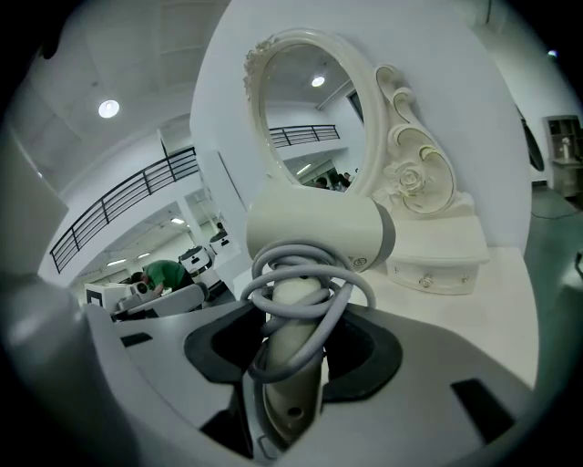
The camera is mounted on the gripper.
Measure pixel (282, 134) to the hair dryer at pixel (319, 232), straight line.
The hair dryer at pixel (319, 232) lies at a distance from pixel (282, 134) of about 4836 mm.
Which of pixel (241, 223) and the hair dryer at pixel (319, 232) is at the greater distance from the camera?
Seen from the camera, of pixel (241, 223) and the hair dryer at pixel (319, 232) the further one is pixel (241, 223).
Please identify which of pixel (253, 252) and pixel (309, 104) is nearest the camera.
When pixel (253, 252) and pixel (309, 104) are compared by distance to the camera, the closer is pixel (253, 252).
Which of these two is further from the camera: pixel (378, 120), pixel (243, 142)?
Of pixel (378, 120) and pixel (243, 142), the camera is farther from pixel (243, 142).
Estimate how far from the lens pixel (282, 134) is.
The distance from the camera to pixel (282, 134) comes out to 3799 mm.
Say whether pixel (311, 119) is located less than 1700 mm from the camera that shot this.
No
